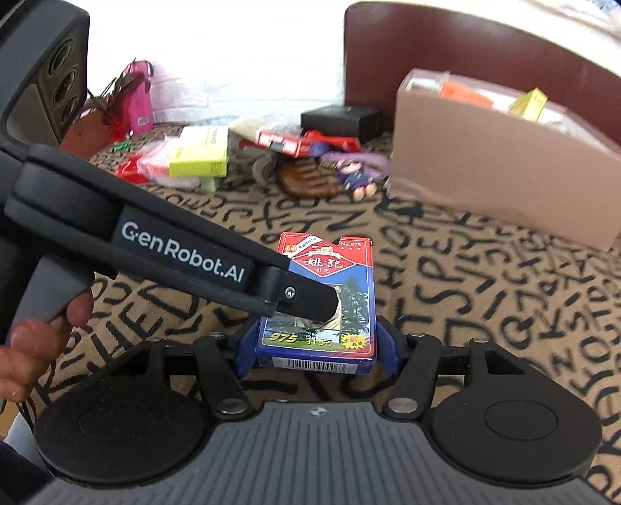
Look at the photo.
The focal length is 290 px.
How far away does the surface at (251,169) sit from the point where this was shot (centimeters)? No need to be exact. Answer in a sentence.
Relative to the camera, the surface at (251,169) sits at a depth of 31 centimeters.
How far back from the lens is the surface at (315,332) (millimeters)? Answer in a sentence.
The surface at (315,332) lies at roughly 120 millimeters from the camera.
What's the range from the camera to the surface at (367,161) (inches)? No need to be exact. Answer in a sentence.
The distance between the lens and the surface at (367,161) is 12 inches.
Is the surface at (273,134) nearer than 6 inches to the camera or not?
No
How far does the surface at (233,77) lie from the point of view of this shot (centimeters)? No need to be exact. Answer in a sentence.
The surface at (233,77) has a depth from the camera of 52 centimeters.
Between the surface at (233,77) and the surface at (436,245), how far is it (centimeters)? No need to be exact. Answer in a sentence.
The real-world distance between the surface at (436,245) and the surface at (233,77) is approximately 54 centimeters.
